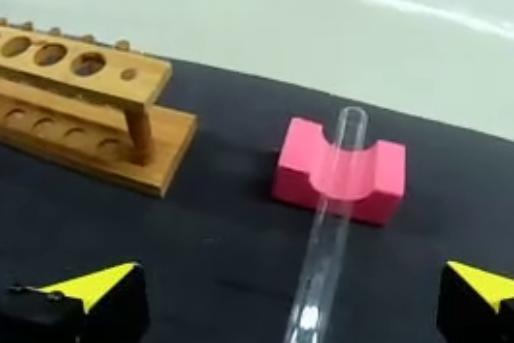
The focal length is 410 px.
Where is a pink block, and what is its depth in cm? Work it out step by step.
Location: (371, 188)
Endpoints: (279, 157), (405, 189)
Size in pixels = sqrt((405 - 279)**2 + (189 - 157)**2) = 130 px
Physical size ~ 7.9 cm
Distance = focal length * physical size / size in pixels = 410 * 7.9 / 130 = 24.9 cm
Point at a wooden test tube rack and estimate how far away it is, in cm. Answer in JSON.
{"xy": [111, 121], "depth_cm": 27.1}
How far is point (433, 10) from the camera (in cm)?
235.6
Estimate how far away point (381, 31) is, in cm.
206.6
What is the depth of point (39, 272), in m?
0.196
